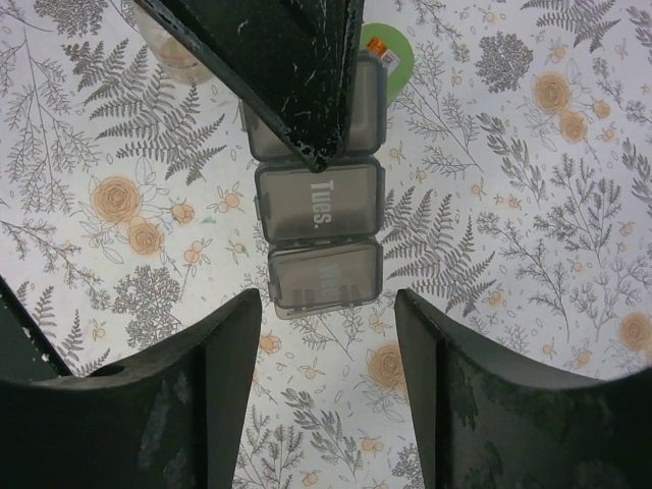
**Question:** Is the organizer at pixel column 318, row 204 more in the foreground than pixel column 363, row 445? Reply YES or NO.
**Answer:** YES.

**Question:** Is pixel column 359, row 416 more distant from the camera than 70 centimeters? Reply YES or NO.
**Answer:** NO.

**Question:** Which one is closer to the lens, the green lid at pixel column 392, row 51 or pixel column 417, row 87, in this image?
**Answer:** Pretty sure it's the green lid at pixel column 392, row 51.

